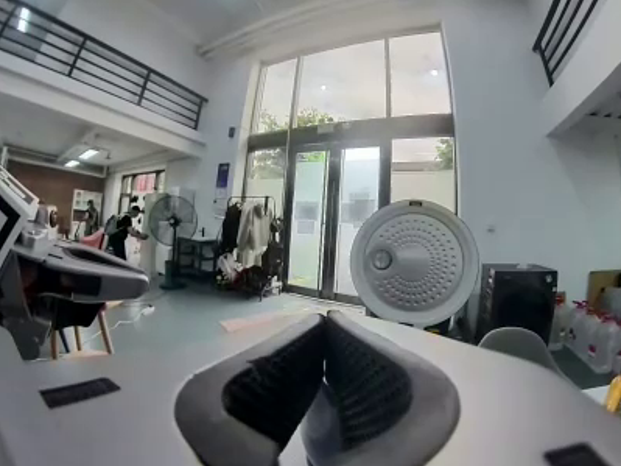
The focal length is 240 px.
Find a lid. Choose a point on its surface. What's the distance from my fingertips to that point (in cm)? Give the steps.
Where the fingertips would meet: at (309, 312), depth: about 10.7 cm
Lid: at (414, 264), depth: about 51.0 cm
Forward = object depth - fingertip depth = 51.0 - 10.7 = 40.3 cm
Right of the fingertips: about 21.2 cm
Down from the fingertips: about 9.0 cm
Straight-line distance = sqrt(forward^2 + right^2 + down^2) = sqrt(40.3^2 + 21.2^2 + 9.0^2) = 46.4 cm
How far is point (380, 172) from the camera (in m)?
3.945
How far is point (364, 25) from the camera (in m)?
4.252
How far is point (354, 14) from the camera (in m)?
4.140
